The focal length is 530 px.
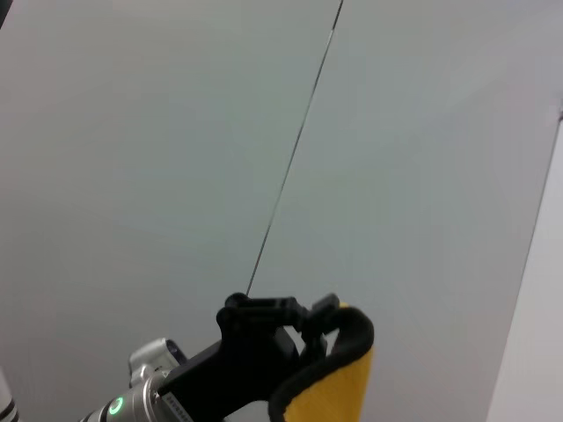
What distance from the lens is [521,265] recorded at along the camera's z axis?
0.816m

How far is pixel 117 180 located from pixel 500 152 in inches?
22.17

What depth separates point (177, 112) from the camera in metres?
0.694

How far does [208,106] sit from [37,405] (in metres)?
0.416

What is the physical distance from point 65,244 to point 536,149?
2.286ft

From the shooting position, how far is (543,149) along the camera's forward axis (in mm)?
843

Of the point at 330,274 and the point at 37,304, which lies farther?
the point at 330,274

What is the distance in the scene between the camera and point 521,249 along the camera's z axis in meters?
0.818

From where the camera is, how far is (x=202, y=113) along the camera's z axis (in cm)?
70.3

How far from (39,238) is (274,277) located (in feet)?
0.961

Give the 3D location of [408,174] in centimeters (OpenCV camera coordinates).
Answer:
(17.7, -5.5, 77.8)

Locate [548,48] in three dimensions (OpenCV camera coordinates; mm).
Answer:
(419, -263, 864)

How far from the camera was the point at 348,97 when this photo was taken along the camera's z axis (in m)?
0.762

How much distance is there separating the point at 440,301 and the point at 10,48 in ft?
2.154

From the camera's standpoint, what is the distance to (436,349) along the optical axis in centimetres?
76.7

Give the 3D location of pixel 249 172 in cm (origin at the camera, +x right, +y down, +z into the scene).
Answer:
(-5.1, -5.3, 71.4)

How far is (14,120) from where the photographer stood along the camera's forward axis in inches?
25.26

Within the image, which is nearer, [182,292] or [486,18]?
[182,292]

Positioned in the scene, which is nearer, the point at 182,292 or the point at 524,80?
the point at 182,292

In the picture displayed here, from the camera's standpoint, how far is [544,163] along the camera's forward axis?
842 millimetres

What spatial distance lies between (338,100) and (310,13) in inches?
5.05
